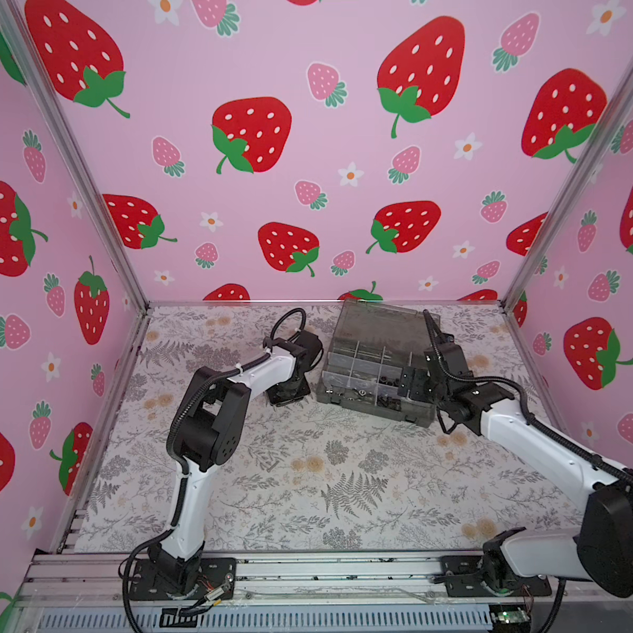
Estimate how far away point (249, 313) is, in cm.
121.1
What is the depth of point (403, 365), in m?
0.813
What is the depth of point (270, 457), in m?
0.916
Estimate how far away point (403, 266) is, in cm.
116.5
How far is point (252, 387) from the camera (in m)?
0.621
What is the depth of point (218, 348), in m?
1.122
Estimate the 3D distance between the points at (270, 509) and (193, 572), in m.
0.215
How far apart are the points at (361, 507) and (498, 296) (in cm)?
83.6
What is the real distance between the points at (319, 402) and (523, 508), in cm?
51.1
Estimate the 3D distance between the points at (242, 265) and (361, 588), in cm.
87.6
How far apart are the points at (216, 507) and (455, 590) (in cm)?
50.8
